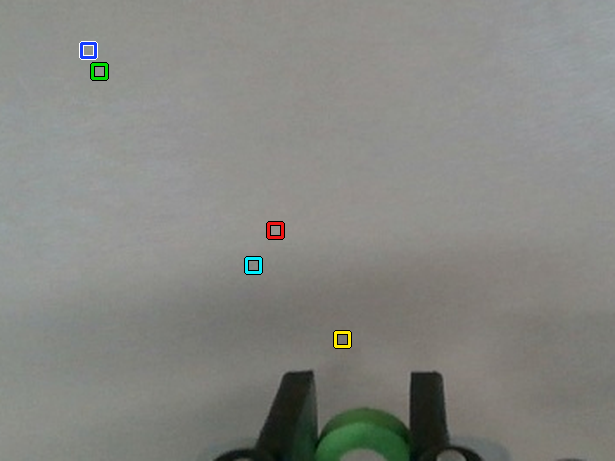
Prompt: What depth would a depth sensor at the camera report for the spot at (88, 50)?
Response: 25.6 centimeters.

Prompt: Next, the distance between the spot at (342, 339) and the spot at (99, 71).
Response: 13.3 centimeters.

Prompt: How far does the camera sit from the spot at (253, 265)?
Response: 24.6 centimeters.

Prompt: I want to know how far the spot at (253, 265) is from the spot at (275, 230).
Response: 1.5 centimeters.

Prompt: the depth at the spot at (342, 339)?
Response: 24.0 centimeters.

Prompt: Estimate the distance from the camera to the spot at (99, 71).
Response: 25.5 centimeters.

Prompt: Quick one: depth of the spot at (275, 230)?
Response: 24.3 centimeters.

